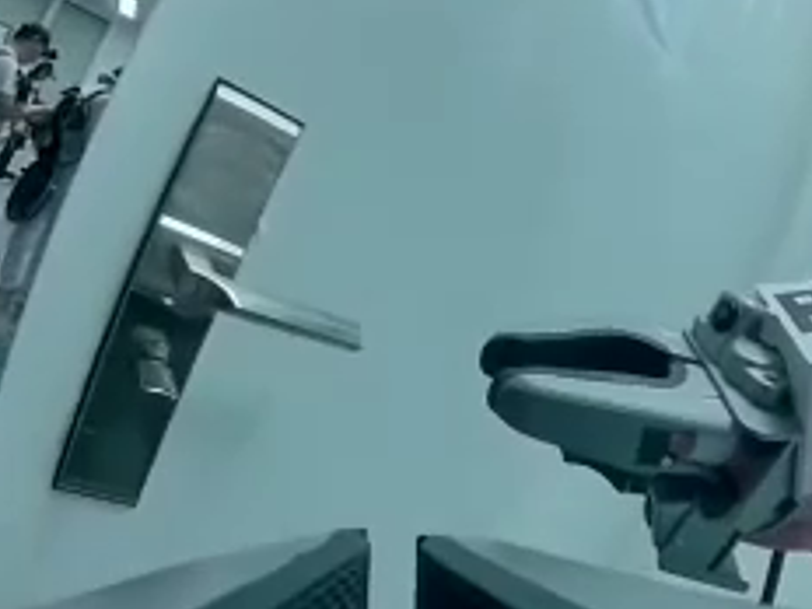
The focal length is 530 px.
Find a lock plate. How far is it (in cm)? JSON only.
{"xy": [176, 309], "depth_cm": 34.8}
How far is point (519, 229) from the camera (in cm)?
46.9
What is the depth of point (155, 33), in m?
0.300
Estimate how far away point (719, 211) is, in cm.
60.4
